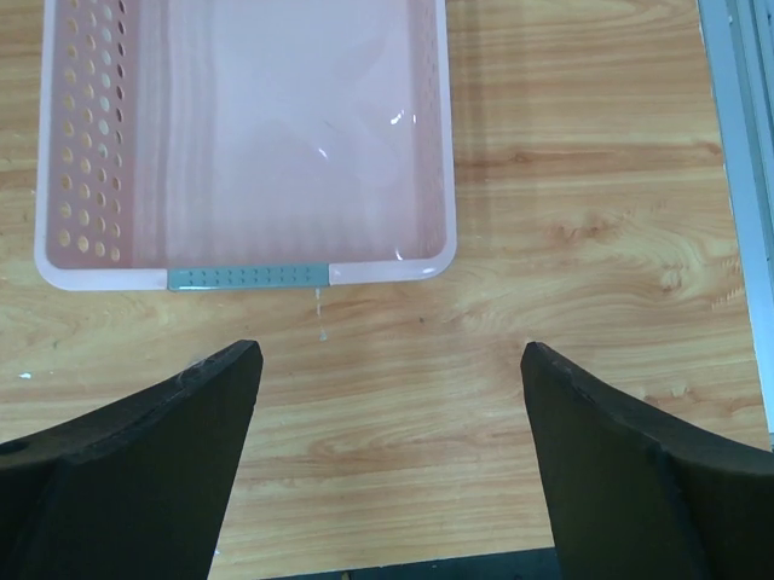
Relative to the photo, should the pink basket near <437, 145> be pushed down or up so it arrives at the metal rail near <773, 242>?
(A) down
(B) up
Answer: A
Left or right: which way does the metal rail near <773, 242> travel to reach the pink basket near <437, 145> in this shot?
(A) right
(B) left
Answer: B
